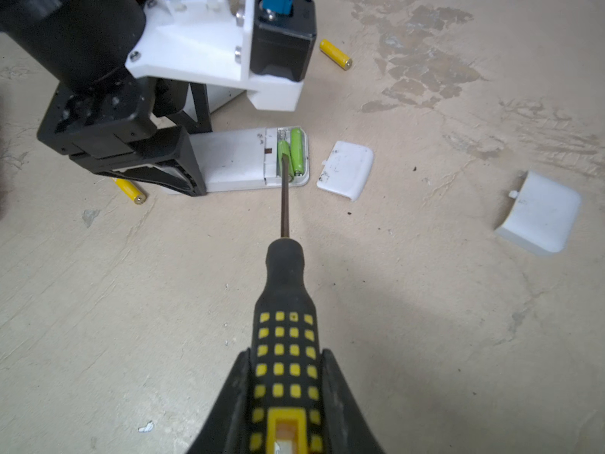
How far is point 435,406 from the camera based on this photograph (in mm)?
157

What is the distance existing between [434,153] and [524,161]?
0.219ft

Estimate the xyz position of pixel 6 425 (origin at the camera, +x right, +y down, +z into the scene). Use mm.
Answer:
(-199, 125, 158)

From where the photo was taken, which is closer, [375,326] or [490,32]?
[375,326]

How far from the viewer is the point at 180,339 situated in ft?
0.574

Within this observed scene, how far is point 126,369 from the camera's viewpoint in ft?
0.555

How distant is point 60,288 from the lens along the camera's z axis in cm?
19.2

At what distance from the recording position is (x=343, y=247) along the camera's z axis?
195 millimetres

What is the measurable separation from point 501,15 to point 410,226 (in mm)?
259

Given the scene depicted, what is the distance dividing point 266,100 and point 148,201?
0.475ft

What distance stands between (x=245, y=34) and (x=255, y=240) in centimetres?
12.7

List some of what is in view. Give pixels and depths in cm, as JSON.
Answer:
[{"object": "beige counter", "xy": [435, 314], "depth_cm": 17.6}, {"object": "yellow battery", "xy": [129, 190], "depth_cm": 21.2}, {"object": "white cover", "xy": [346, 168], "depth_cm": 21.5}]

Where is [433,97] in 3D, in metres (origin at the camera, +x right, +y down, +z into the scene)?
(0.120, -0.113, 0.246)

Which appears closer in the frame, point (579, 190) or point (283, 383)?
point (283, 383)

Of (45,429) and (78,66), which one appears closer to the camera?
(78,66)

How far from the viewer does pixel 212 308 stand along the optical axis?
18.2 centimetres

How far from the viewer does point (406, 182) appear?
0.702 feet

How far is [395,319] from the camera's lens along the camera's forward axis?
0.176 m
